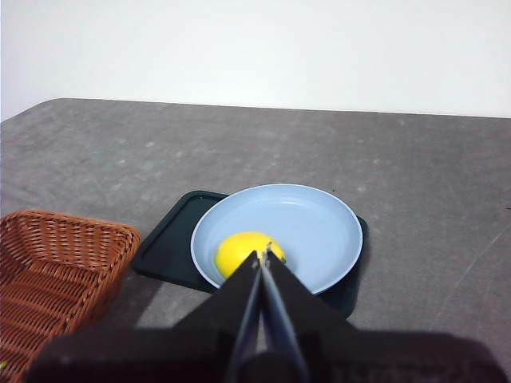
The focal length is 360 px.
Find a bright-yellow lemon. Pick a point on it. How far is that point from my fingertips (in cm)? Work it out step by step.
Where the fingertips would meet: at (264, 276), depth: about 12.3 cm
Bright-yellow lemon: at (239, 250), depth: about 36.8 cm
Forward = object depth - fingertip depth = 36.8 - 12.3 = 24.5 cm
Right of the fingertips: about -2.3 cm
Down from the fingertips: about 3.2 cm
Total distance = sqrt(forward^2 + right^2 + down^2) = sqrt(24.5^2 + (-2.3)^2 + 3.2^2) = 24.8 cm
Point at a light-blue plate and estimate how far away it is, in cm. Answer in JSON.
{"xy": [311, 223], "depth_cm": 45.7}
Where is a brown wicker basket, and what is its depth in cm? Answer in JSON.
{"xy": [48, 271], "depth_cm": 43.6}
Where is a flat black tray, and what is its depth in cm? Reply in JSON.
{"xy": [169, 243], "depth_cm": 46.4}
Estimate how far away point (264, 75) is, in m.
0.767
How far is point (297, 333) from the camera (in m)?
0.076
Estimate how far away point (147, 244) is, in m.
0.461
